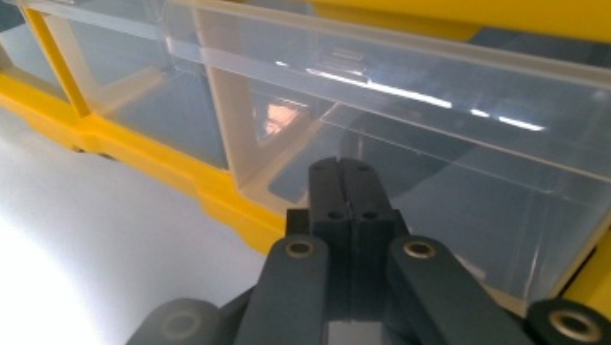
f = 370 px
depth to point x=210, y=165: 0.172 m
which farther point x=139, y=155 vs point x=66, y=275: Point x=139, y=155
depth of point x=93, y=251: 0.169 m
